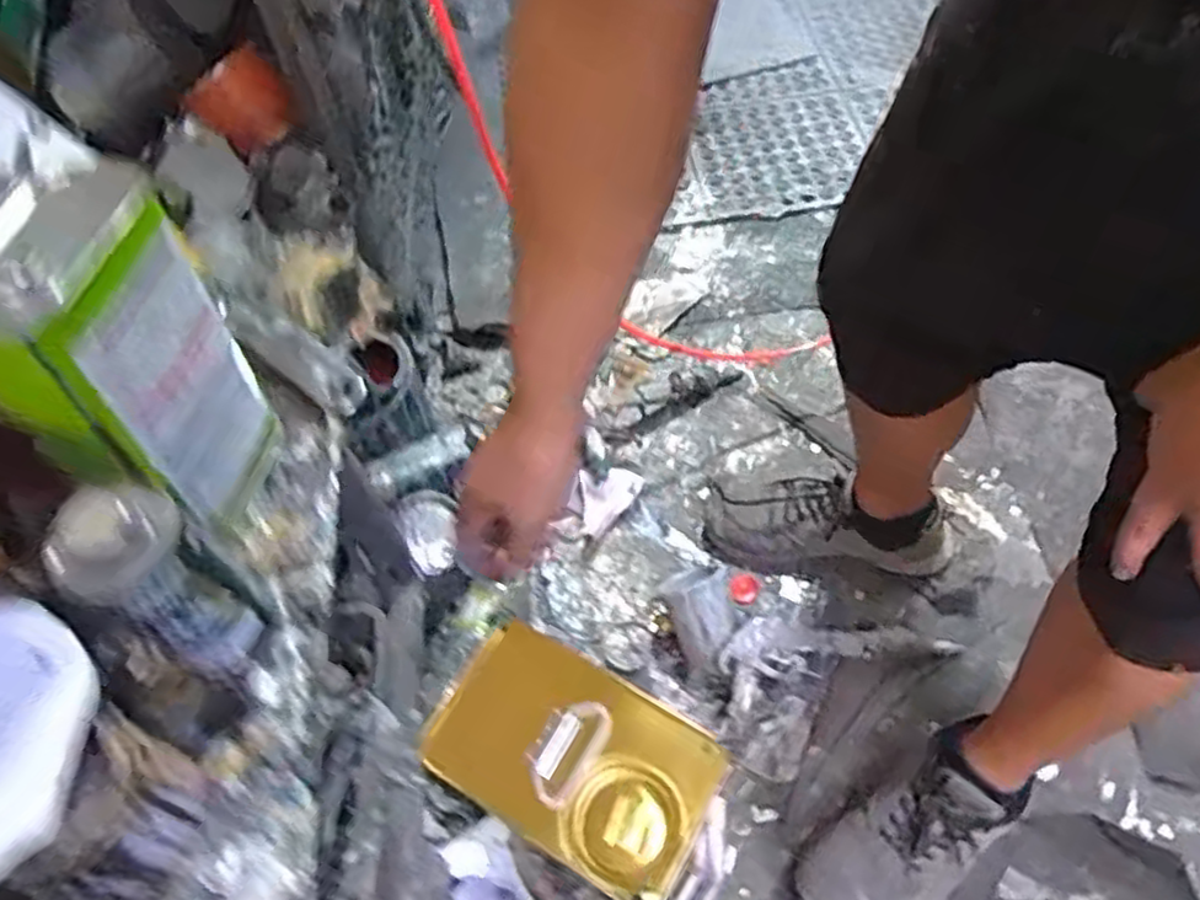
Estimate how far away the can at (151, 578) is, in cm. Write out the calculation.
Edge pixels: (52, 519), (265, 627)
Actual size ≈ 11.1 cm
Apparent size = sqrt((265 - 52)^2 + (627 - 519)^2) = 239 px
Focal length ≈ 830 px
Depth = focal length * actual size / apparent size = 830 * 11.1 / 239 = 38.5 cm
